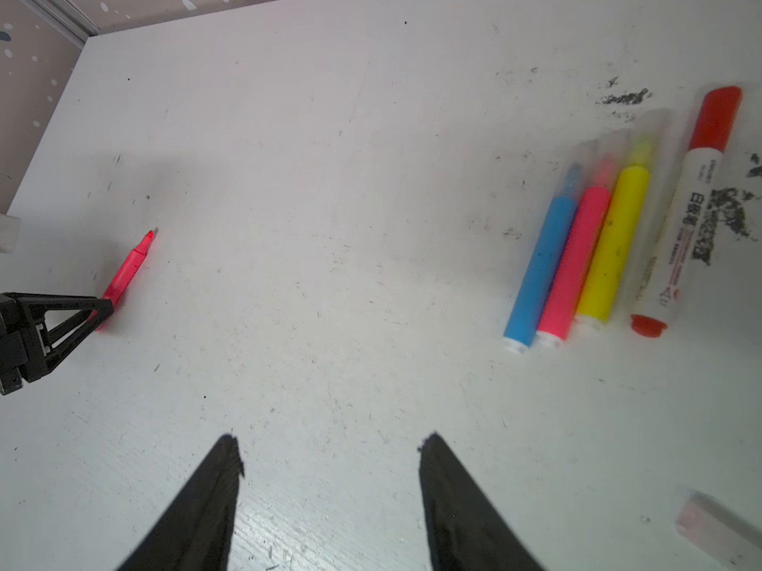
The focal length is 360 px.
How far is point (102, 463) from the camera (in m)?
0.340
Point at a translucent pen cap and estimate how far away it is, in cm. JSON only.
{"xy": [580, 159], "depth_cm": 24.2}
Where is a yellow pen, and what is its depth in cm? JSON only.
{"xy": [598, 296], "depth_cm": 20.6}
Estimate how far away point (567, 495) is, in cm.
19.7
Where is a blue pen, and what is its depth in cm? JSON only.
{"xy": [520, 331], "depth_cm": 21.9}
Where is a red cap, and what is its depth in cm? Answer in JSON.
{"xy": [718, 113], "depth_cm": 20.7}
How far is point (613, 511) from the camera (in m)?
0.188
